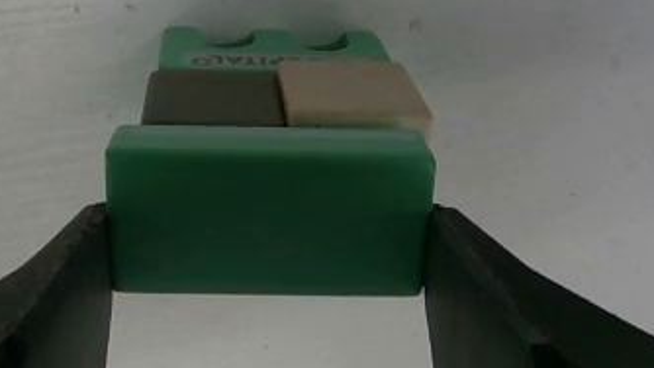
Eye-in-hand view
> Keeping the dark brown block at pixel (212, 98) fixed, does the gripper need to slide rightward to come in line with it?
Nope.
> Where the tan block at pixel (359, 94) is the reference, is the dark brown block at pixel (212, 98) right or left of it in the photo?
Left.
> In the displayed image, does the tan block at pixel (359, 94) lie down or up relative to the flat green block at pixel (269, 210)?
Up.
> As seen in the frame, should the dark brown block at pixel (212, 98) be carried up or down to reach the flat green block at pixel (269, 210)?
Down.
